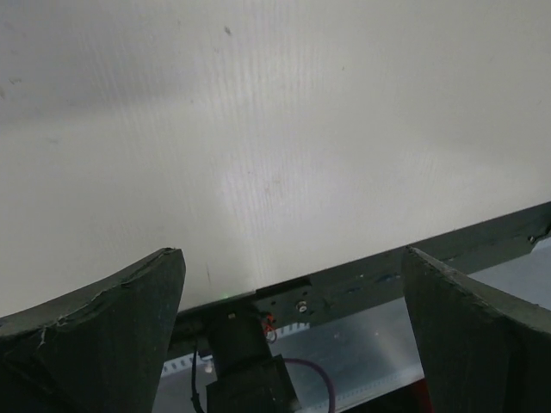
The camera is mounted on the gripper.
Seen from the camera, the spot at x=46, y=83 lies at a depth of 22.1 centimeters.
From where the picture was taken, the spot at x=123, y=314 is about 9.8 centimeters away.
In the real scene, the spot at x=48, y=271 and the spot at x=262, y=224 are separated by 18.7 centimeters, point to point.
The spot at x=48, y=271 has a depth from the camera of 31.5 centimeters.
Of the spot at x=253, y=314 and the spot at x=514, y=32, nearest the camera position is the spot at x=514, y=32.
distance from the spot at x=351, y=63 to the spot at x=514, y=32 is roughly 15.2 centimeters
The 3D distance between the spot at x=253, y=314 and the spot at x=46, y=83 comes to 30.7 centimeters.
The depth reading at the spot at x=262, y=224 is 35.7 centimeters.
